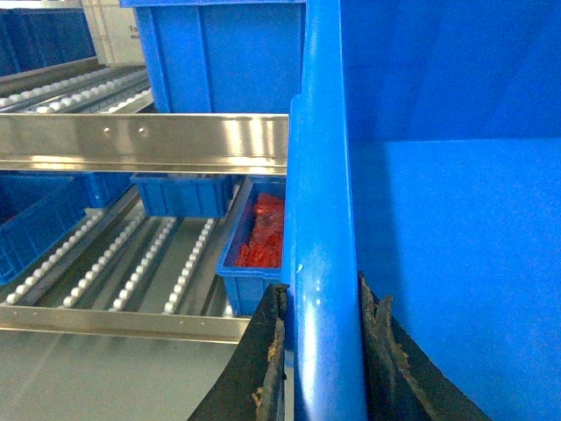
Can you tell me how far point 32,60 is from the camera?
100.8 centimetres

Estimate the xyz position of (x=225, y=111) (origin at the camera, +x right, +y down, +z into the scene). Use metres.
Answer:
(-0.099, -0.163, 0.552)

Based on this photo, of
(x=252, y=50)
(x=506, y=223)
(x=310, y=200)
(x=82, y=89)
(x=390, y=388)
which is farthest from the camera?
(x=82, y=89)

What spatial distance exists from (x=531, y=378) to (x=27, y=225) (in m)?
1.296

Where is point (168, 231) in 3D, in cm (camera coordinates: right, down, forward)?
(-43.4, 5.8, 127.5)

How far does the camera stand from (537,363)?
21.2 cm

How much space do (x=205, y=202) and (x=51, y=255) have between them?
53.4 cm

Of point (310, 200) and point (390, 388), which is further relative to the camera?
point (310, 200)

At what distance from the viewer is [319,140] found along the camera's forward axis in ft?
0.368

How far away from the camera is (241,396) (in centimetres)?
6.3

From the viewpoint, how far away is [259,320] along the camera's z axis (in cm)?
7.8

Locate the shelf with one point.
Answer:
(132,264)

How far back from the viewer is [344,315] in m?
0.083

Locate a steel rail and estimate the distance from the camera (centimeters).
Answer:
[145, 143], 57.2 centimeters

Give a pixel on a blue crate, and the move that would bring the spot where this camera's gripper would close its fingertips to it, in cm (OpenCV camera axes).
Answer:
(220, 57), offset (-10.6, -24.8, 39.9)

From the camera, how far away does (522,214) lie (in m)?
0.269

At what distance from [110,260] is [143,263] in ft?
0.436

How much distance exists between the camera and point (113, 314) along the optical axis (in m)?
0.846

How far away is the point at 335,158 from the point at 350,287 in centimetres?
4.1

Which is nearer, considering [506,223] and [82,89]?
[506,223]
